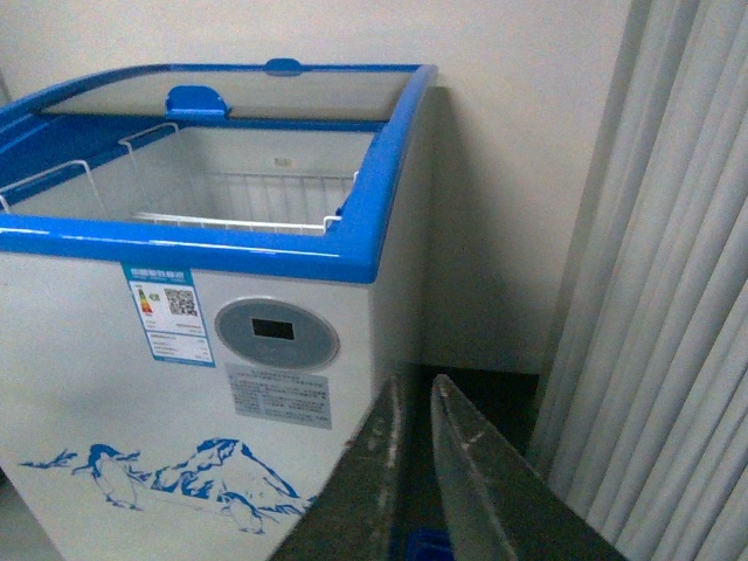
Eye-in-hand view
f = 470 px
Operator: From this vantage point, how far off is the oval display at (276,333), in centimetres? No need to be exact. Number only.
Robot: 41
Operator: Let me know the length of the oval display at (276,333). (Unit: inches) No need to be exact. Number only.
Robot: 4
